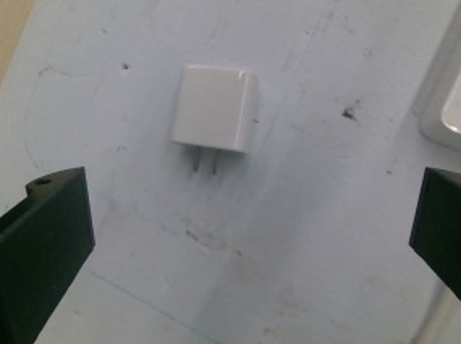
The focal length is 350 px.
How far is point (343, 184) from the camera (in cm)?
21.7
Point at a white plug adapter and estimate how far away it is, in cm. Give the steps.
Location: (215, 107)
Edge pixels: (174, 112), (256, 125)
Size in pixels = sqrt((256 - 174)^2 + (125 - 112)^2) = 83 px
Real size ≈ 5.1 cm
Distance from the camera = focal length * real size / size in pixels = 350 * 5.1 / 83 = 21.5 cm
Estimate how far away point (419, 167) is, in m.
0.208
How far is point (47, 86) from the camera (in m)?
0.262
